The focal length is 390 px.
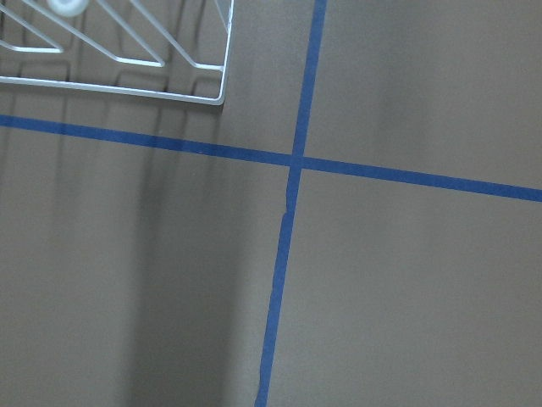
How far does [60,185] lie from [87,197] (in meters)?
0.026

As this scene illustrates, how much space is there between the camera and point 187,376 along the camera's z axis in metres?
0.331

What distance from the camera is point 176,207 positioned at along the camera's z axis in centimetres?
33.1

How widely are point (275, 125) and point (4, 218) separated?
247 millimetres

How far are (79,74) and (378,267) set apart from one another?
0.987ft

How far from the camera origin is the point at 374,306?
32.4 centimetres

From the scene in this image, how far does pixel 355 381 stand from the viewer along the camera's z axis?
0.325 meters

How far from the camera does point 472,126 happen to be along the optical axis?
0.320 m

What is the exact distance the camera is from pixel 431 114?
1.056 ft

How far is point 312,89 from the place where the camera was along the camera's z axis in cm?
32.6

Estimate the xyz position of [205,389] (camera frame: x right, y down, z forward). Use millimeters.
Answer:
(-56, 158, 331)

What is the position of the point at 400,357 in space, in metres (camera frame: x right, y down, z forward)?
(0.106, 0.128, 0.324)

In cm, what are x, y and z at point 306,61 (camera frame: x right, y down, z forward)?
(2.8, -11.7, 32.6)

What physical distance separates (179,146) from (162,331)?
15.8cm

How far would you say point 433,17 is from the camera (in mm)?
321

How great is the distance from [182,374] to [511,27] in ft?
1.302

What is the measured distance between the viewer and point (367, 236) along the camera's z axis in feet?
1.065

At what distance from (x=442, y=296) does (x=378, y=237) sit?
71 millimetres
